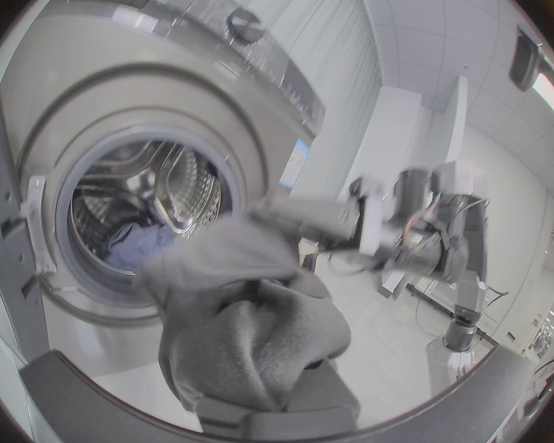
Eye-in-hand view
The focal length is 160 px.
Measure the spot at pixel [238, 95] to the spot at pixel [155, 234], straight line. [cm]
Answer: 38.1
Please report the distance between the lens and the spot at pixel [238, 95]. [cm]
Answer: 19.7
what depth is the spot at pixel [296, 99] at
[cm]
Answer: 26.6
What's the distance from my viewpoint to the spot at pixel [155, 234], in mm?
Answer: 364
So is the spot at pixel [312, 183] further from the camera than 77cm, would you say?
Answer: yep
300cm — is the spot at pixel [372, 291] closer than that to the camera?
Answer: yep
